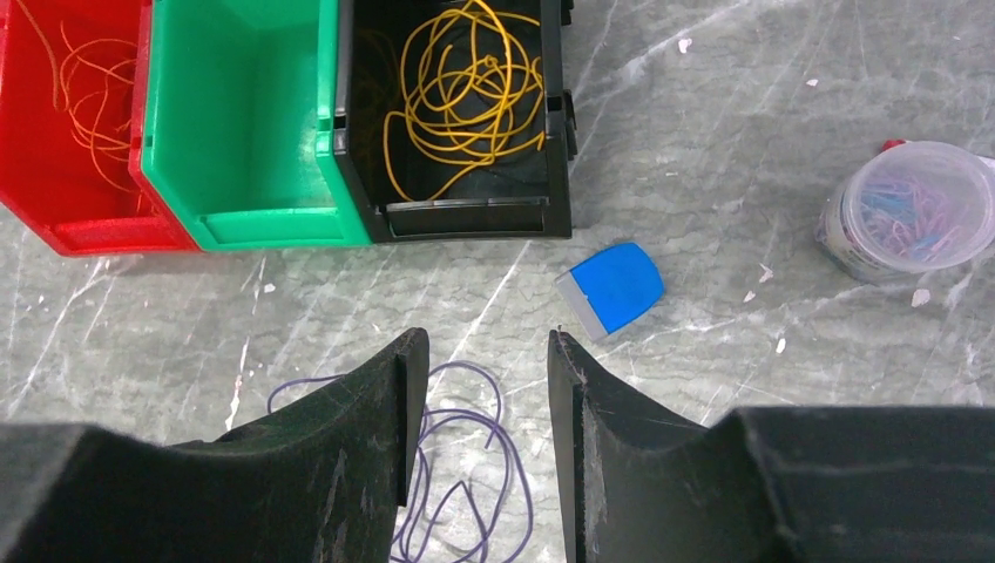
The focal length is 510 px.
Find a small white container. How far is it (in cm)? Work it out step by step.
Position in the image: (906, 222)
Endpoints: (893, 148), (921, 272)
Size in the image = √((921 − 893)² + (272 − 148)²) = 127 px
Physical size ≈ 5.8 cm
Distance from the camera = focal length × physical size ÷ size in the image = 510 × 5.8 ÷ 127 = 23.3 cm
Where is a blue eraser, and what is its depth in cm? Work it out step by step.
Position in the image: (609, 286)
Endpoints: (575, 311), (652, 262)
Size in the image = √((652 − 575)² + (311 − 262)²) = 91 px
Physical size ≈ 5.1 cm
Distance from the camera = focal length × physical size ÷ size in the image = 510 × 5.1 ÷ 91 = 28.6 cm
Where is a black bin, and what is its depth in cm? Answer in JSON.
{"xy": [506, 202], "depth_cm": 27.8}
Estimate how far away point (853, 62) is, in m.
0.289
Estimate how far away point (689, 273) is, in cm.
29.8
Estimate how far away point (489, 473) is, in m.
0.311
